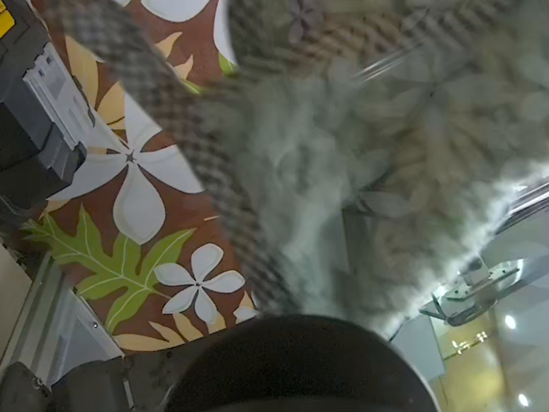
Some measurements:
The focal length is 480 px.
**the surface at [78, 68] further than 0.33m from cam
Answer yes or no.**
Yes.

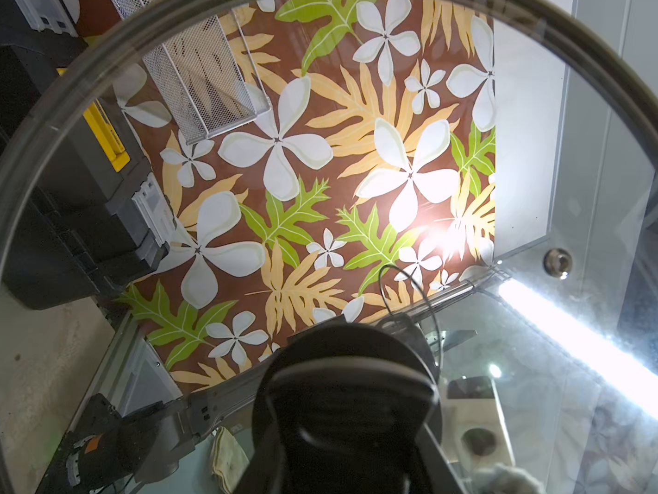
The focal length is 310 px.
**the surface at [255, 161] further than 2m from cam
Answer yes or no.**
No.

